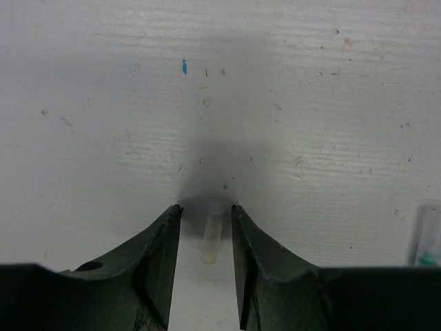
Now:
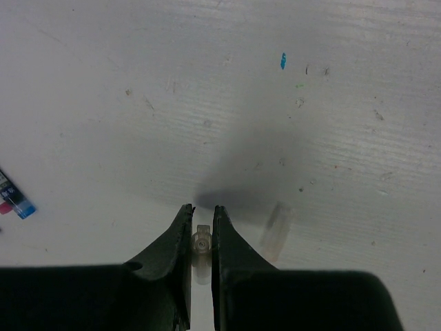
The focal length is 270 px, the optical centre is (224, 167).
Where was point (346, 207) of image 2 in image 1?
[269, 197]
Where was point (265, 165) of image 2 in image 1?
[187, 167]
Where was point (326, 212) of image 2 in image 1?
[252, 204]
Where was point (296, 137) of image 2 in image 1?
[210, 136]
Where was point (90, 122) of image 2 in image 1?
[8, 147]
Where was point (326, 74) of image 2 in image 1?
[224, 74]
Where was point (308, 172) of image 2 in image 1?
[228, 168]
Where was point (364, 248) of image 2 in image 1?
[294, 235]
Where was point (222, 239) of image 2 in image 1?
on the gripper
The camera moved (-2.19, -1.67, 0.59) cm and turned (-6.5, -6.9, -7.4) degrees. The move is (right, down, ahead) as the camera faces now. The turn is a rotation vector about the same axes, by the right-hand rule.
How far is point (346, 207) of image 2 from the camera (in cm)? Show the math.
Match in image 1: (269, 197)
Lens distortion: small
Corrected for the turn = (269, 197) rotated by (6.5, 6.9, 7.4) degrees = (300, 174)
Shift in x = 300 - 346 = -46 px
Pixels from centre = 300 - 224 = 76 px
Depth = (focal length * move right - pixels from centre * move ahead) / shift = (270 * (-2.19) - 76 * 0.59) / (-46) = (-591.3 - 44.84) / (-46) = -636.14 / (-46) = 13.8 cm
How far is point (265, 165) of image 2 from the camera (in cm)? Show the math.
Match in image 1: (187, 167)
Lens distortion: small
Corrected for the turn = (187, 167) rotated by (6.5, 6.9, 7.4) degrees = (222, 134)
Shift in x = 222 - 265 = -43 px
Pixels from centre = 222 - 224 = -2 px
Depth = (focal length * move right - pixels from centre * move ahead) / shift = (270 * (-2.19) - (-2) * 0.59) / (-43) = (-591.3 - (-1.18)) / (-43) = -590.12 / (-43) = 13.7 cm
